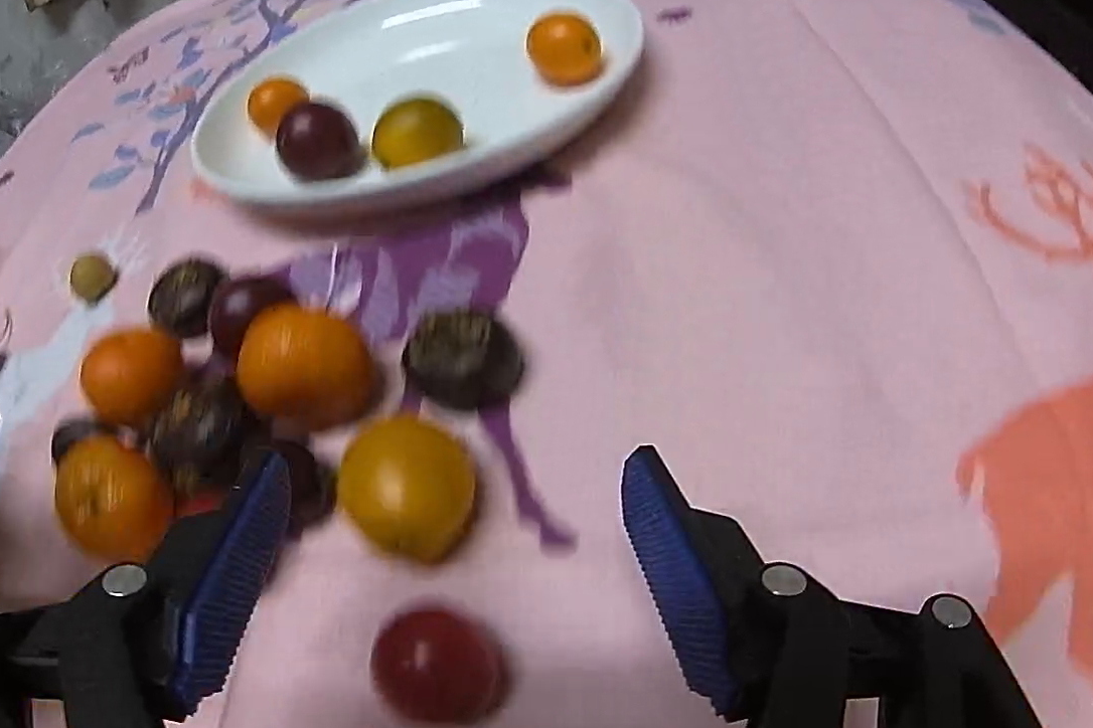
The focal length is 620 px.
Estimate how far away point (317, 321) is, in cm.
18.8
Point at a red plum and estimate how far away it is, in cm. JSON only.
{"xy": [437, 665], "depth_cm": 11.7}
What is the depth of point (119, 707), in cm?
4.9
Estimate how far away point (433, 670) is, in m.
0.117
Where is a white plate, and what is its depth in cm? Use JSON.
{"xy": [454, 38], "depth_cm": 38.2}
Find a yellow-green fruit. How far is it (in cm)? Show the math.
Location: (418, 131)
Edge pixels: (370, 146), (458, 116)
Span in the image = √((458 − 370)² + (146 − 116)²) = 93 px
Actual span ≈ 4.0 cm
Distance from the camera = focal length × actual span / span in the image = 620 × 4.0 / 93 = 26.7 cm
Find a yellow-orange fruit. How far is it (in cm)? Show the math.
Location: (405, 485)
Edge pixels: (343, 455), (473, 520)
Span in the image = √((473 − 343)² + (520 − 455)²) = 145 px
Actual span ≈ 3.8 cm
Distance from the camera = focal length × actual span / span in the image = 620 × 3.8 / 145 = 16.2 cm
